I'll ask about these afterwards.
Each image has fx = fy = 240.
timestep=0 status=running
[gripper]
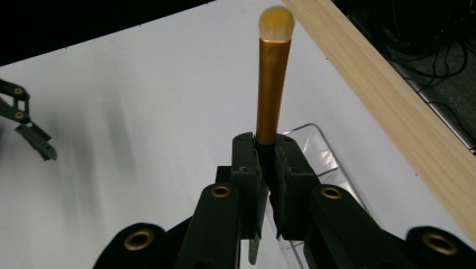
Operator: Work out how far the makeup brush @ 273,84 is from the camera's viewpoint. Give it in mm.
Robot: 79 millimetres.
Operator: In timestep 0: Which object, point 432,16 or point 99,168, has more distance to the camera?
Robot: Point 432,16 is further away.
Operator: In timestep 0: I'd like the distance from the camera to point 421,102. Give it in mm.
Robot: Depth: 363 millimetres.
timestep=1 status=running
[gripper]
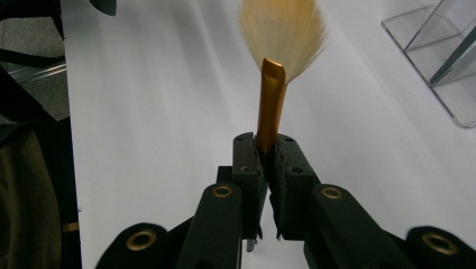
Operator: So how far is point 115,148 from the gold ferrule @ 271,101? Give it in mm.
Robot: Around 184 millimetres, point to point.
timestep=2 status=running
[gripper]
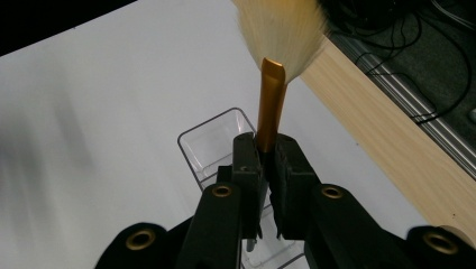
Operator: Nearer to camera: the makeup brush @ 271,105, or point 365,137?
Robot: Going with the makeup brush @ 271,105.
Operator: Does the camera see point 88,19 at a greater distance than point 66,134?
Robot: yep
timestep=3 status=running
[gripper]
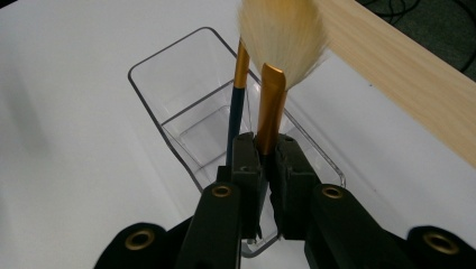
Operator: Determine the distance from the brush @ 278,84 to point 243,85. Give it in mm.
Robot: Close to 60 millimetres.
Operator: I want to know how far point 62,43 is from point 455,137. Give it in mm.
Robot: About 467 millimetres.
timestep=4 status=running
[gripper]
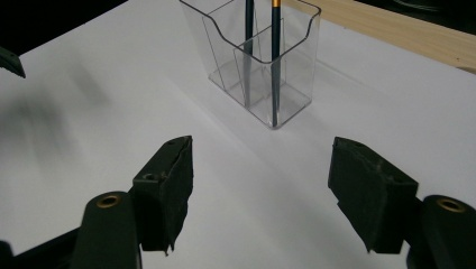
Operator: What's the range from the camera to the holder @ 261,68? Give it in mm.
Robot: Somewhere near 188 millimetres.
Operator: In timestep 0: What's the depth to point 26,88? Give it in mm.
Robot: Its depth is about 372 millimetres.
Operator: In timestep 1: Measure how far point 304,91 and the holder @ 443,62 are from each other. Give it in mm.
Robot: About 110 millimetres.
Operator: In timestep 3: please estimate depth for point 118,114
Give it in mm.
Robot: 263 millimetres.
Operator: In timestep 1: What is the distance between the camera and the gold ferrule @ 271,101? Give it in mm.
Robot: The gold ferrule @ 271,101 sits about 85 millimetres away.
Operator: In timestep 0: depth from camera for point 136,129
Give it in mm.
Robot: 335 millimetres, roughly.
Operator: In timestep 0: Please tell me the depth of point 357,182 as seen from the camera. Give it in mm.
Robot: Around 290 millimetres.
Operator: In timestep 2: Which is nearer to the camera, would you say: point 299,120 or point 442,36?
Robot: It looks like point 299,120 is nearer.
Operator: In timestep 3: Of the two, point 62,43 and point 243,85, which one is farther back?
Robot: That's point 62,43.
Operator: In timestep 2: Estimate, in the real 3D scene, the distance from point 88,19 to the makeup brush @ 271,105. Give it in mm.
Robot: About 473 millimetres.
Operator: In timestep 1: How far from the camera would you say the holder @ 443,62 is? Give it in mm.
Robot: The camera is 193 millimetres from the holder @ 443,62.
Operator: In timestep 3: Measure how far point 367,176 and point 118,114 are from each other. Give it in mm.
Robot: Just about 253 millimetres.
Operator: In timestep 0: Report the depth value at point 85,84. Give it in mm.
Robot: I'd estimate 371 millimetres.
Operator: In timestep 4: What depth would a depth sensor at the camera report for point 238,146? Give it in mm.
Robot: Approximately 249 millimetres.
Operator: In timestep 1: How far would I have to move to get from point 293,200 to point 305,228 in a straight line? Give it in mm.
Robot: They're about 9 millimetres apart.
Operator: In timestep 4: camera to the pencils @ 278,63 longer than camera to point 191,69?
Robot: nope
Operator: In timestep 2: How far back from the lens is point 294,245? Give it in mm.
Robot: Looks like 258 millimetres.
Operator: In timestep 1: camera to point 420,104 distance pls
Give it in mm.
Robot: 204 millimetres or so.
